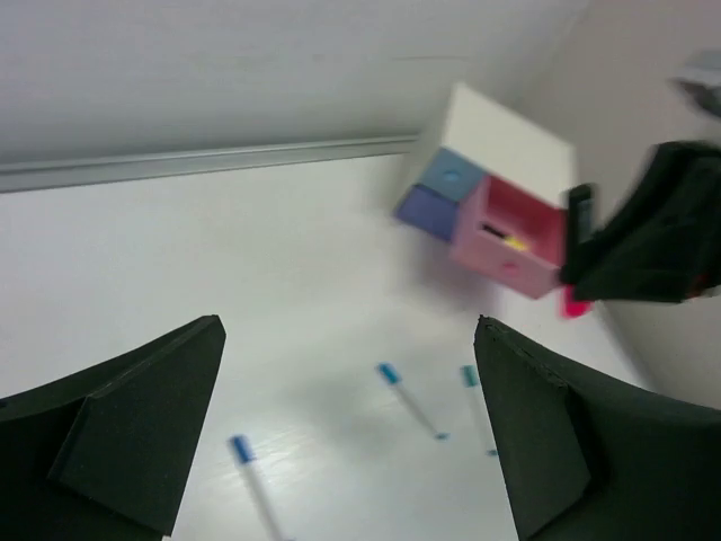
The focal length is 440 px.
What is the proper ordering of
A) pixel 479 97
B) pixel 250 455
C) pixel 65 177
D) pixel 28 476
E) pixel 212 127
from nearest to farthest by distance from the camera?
pixel 28 476 < pixel 250 455 < pixel 65 177 < pixel 212 127 < pixel 479 97

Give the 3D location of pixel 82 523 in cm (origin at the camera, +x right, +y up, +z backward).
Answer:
(-5.1, -4.5, -7.8)

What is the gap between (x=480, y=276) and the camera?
744 millimetres

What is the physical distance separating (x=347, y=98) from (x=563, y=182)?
37.5 centimetres

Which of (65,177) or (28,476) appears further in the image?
(65,177)

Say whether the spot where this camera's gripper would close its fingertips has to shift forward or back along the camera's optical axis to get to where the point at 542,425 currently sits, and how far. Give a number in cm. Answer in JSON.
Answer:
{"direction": "back", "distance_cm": 5.6}

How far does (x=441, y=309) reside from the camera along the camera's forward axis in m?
0.673

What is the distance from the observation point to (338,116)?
0.765 metres

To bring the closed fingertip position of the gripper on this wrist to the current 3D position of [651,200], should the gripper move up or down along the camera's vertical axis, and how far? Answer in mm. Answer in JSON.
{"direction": "up", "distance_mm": 67}

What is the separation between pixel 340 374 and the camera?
1.829 ft

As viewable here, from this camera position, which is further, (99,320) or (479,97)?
(479,97)

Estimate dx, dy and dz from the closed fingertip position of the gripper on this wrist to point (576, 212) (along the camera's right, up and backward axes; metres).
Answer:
(0.154, 0.059, -0.156)

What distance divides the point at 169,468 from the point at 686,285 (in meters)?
0.330

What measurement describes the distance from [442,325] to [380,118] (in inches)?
16.12

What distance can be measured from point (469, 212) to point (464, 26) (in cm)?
33.5

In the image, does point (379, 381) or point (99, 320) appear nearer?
point (99, 320)

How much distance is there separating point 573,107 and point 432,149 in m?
0.404

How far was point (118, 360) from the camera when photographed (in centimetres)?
10.1

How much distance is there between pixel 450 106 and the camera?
0.663 m

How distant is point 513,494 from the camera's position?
113mm

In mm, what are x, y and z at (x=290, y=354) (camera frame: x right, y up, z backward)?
(-92, -103, -544)

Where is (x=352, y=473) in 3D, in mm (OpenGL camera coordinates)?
(-15, -232, -503)

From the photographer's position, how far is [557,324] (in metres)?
0.761

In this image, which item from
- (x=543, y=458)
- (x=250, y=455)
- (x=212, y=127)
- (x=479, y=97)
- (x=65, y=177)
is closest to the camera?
(x=543, y=458)

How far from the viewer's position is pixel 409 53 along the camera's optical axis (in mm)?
712

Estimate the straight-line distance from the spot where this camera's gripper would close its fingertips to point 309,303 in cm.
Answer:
44.6

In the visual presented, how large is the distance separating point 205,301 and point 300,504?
25.4 cm
